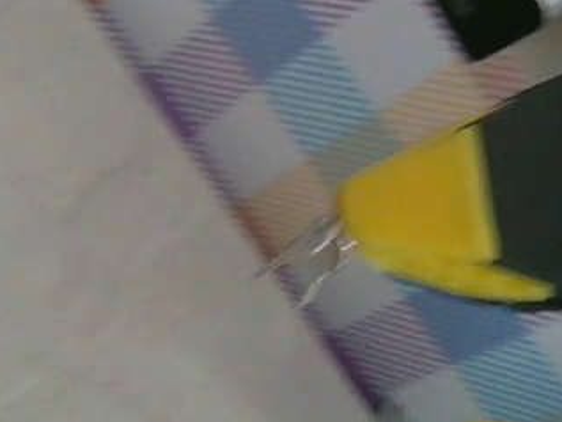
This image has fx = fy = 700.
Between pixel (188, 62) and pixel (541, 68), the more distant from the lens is pixel (188, 62).
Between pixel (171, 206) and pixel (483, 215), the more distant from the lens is pixel (171, 206).
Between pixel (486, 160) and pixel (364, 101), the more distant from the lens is pixel (364, 101).
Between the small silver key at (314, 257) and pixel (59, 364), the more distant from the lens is pixel (59, 364).
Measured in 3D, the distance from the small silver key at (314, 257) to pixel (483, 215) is 4.6 cm.
